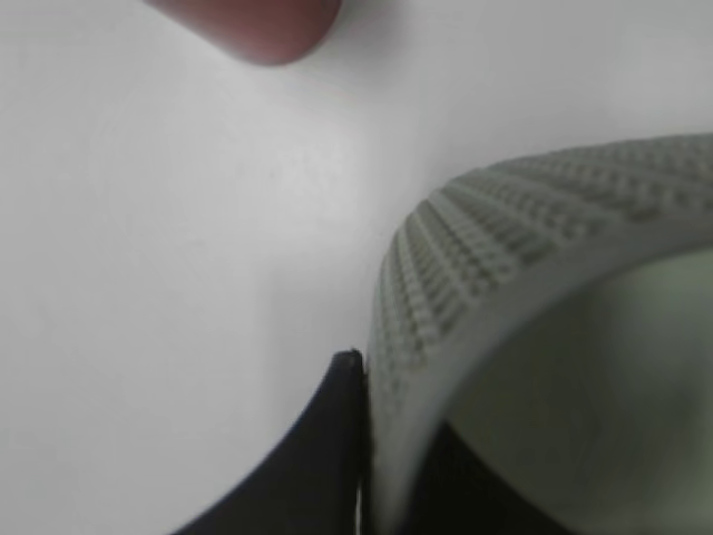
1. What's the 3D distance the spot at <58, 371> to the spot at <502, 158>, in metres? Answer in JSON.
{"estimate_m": 0.186}
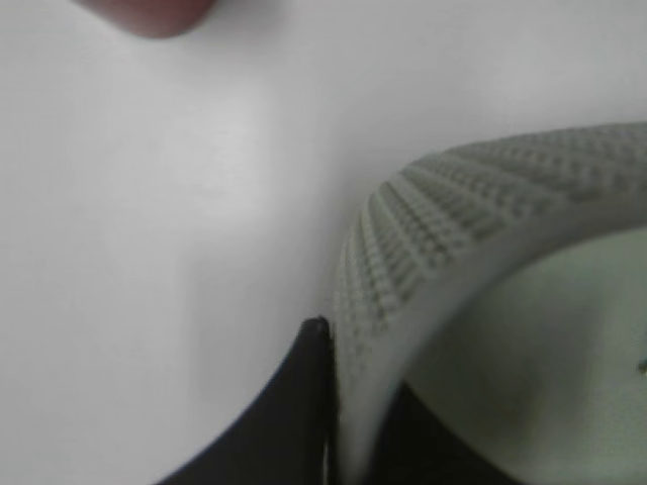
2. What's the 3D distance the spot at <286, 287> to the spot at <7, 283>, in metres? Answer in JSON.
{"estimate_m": 0.107}
